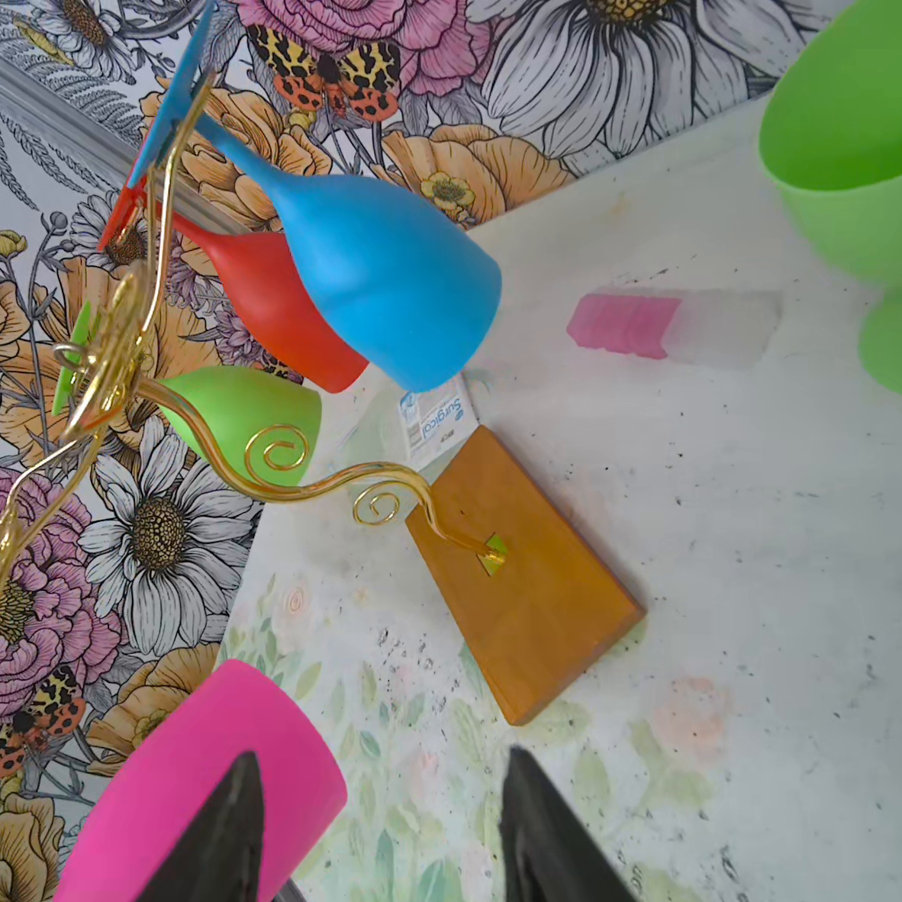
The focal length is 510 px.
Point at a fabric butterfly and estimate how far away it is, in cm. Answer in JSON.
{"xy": [357, 81], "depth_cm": 51.8}
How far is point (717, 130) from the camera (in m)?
0.40
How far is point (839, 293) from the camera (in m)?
0.31
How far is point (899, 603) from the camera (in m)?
0.25
